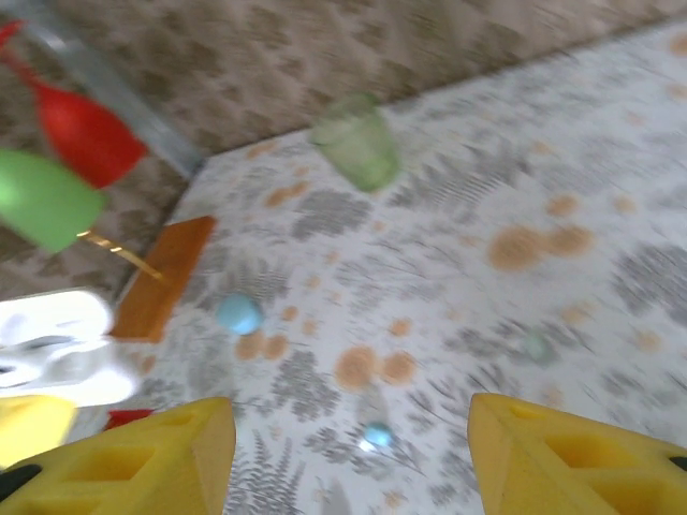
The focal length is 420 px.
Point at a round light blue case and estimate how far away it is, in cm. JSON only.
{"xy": [238, 314], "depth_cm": 46.2}
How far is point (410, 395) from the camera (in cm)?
33.2
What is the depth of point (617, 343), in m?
0.277
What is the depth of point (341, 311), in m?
0.422
